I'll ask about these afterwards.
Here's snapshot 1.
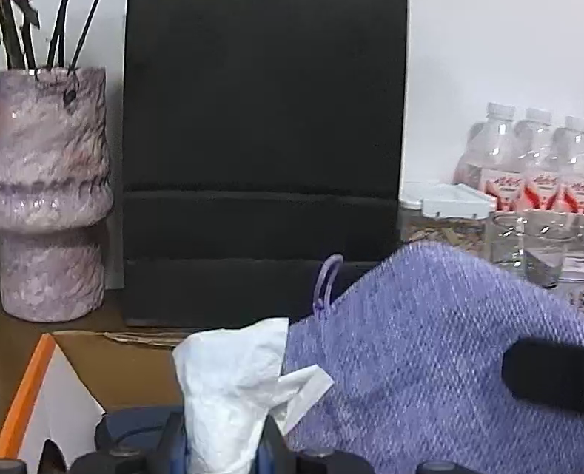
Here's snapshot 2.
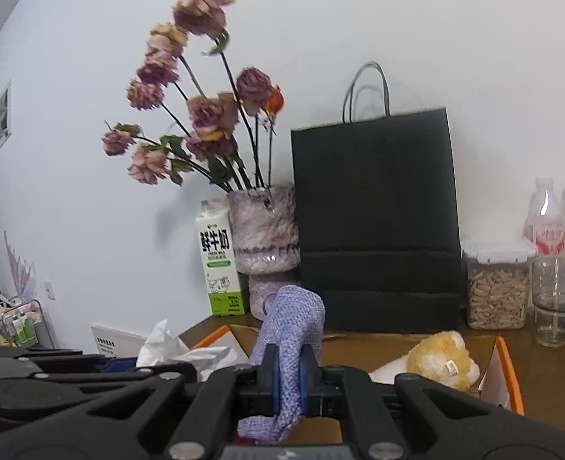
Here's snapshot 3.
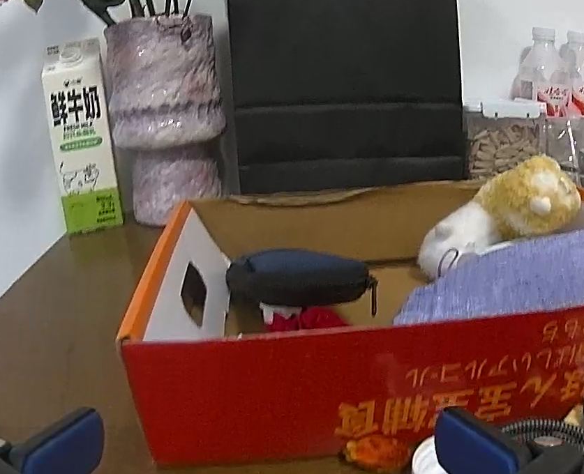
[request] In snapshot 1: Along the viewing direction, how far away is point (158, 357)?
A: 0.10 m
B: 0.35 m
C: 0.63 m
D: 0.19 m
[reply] B
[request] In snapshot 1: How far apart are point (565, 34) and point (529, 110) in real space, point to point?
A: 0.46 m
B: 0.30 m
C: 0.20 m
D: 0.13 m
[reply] D
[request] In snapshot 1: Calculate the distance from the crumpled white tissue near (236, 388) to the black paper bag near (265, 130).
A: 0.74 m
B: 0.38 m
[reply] B
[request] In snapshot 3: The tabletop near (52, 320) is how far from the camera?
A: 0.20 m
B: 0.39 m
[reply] B
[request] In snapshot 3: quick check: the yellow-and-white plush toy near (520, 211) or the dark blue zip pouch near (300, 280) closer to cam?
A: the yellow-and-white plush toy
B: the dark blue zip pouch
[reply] B
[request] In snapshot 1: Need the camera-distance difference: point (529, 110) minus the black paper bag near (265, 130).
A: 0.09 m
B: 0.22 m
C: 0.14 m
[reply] C
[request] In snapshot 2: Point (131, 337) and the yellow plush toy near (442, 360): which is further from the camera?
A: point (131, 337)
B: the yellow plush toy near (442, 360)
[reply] A
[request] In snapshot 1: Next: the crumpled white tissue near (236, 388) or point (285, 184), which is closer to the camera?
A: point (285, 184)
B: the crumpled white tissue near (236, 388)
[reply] B
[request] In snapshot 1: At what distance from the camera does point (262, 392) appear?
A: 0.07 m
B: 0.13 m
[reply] B
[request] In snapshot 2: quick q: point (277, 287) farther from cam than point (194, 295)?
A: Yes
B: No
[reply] B
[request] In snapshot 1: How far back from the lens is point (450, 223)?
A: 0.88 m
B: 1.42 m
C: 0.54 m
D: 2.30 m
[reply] C
